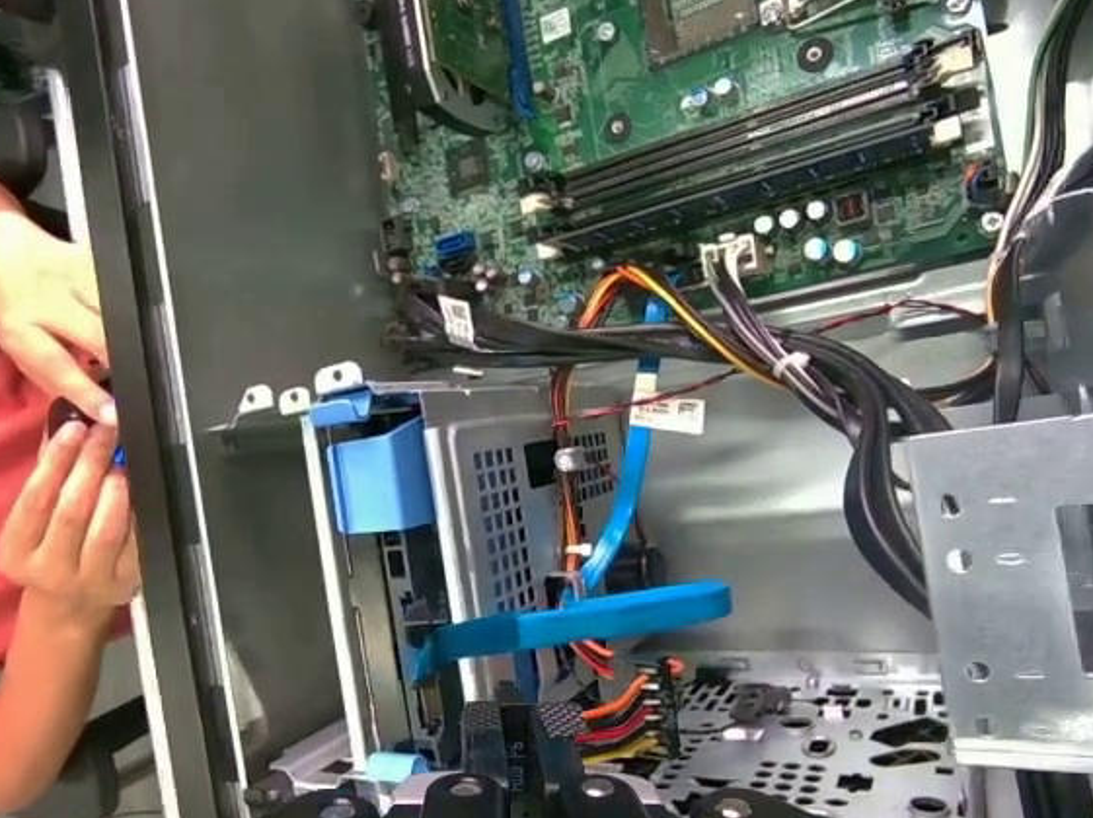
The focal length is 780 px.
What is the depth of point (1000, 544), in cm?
13.4
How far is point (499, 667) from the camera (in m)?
0.225
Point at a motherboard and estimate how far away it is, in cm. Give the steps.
Location: (587, 117)
Opposite edges: (380, 144), (996, 144)
Apparent size = 996 − 380 = 616 px
Real size ≈ 25.3 cm
Distance from the camera = focal length × real size / apparent size = 780 × 25.3 / 616 = 32.0 cm
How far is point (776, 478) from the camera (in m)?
0.309
